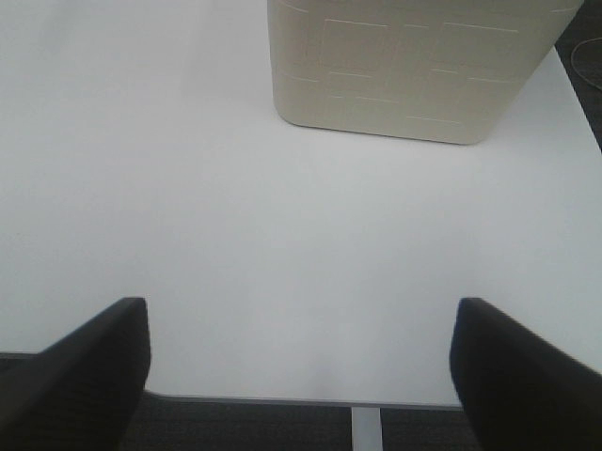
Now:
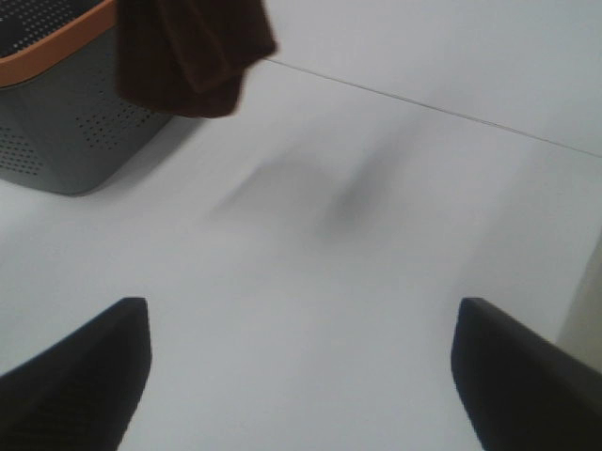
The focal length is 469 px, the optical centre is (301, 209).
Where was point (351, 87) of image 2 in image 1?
out of view
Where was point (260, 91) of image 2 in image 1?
out of view
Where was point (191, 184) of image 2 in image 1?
out of view
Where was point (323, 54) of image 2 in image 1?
out of view
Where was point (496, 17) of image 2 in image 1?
out of view
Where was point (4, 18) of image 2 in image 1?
out of view
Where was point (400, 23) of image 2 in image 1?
out of view
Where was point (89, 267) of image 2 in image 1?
out of view
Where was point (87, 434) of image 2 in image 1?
on the gripper
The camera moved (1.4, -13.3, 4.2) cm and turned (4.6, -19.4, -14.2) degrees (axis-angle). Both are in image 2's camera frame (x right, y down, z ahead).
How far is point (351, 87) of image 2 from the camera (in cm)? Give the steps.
Same point in image 1: out of view, so can't triangulate
Depth by eye ~ 59.2 cm
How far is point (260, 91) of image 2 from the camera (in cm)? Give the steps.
Same point in image 1: out of view, so can't triangulate
Depth by eye ~ 60.3 cm
